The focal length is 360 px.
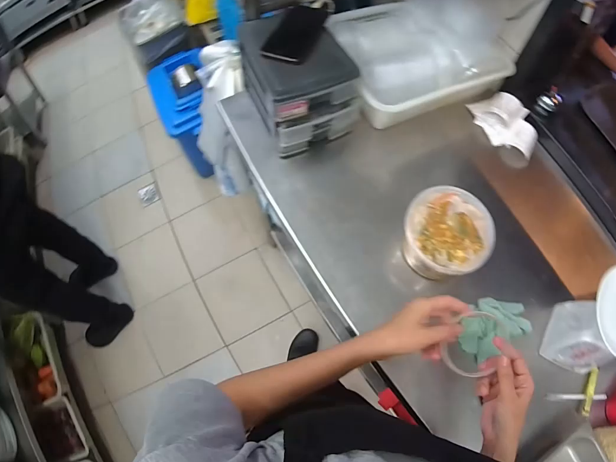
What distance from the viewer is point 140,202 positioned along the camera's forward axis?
62.13 inches

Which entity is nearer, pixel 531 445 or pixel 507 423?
pixel 507 423

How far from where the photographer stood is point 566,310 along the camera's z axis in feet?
1.70

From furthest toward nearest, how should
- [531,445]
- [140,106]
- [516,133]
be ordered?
[140,106]
[516,133]
[531,445]

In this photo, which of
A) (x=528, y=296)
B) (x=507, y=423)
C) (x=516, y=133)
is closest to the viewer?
(x=507, y=423)

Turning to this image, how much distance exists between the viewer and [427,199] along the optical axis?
1.842 ft

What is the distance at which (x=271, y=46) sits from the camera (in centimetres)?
56.5

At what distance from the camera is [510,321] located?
51.7 centimetres

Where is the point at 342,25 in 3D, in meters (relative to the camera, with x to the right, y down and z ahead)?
(0.058, -0.422, 0.662)

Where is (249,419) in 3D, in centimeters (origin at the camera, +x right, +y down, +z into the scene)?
(-7.4, 21.4, 37.1)

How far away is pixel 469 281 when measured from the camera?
611 mm

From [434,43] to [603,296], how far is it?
0.57m

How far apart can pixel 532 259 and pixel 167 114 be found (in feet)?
4.06

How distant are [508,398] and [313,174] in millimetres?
512

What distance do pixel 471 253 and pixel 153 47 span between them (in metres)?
1.46

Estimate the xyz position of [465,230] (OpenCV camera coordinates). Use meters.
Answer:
(0.250, 0.001, 0.541)

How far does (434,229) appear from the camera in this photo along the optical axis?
54.2cm

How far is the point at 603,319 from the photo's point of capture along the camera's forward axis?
39.0 centimetres

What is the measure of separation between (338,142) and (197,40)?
135.1 cm

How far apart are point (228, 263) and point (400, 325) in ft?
3.81

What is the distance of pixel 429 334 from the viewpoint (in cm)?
40.1

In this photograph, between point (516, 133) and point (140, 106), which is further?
point (140, 106)

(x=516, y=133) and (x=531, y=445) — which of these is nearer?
(x=531, y=445)
